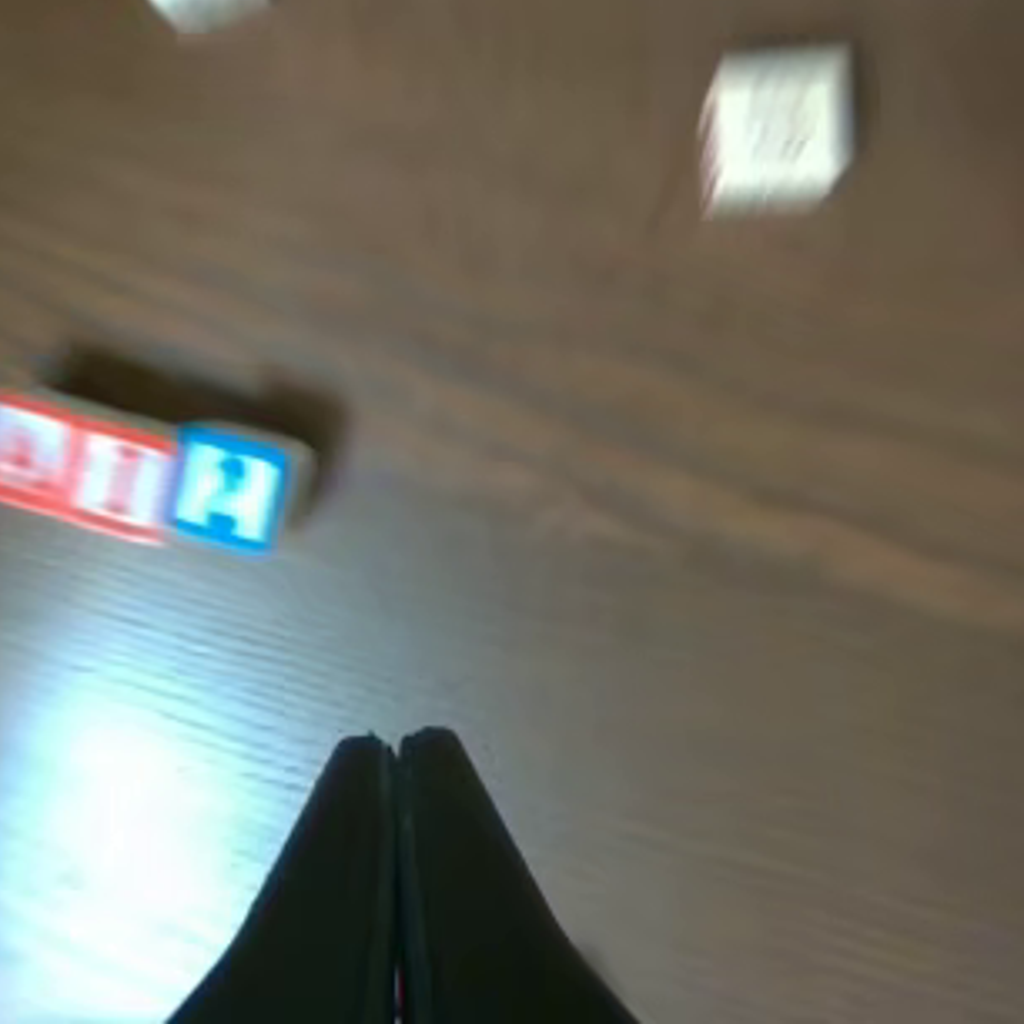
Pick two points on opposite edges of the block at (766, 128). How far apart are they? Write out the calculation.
Physical size: about 3.6 cm
Edges: (704, 128), (851, 128)
Size in pixels = 851 - 704 = 147 px
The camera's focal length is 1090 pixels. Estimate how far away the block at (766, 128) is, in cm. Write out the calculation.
Depth = focal length * physical size / size in pixels = 1090 * 3.6 / 147 = 26.7 cm
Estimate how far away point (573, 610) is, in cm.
31.7
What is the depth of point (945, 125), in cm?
29.6
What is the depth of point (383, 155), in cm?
32.2
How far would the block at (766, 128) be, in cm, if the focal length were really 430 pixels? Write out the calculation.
Depth = focal length * physical size / size in pixels = 430 * 3.6 / 147 = 10.5 cm
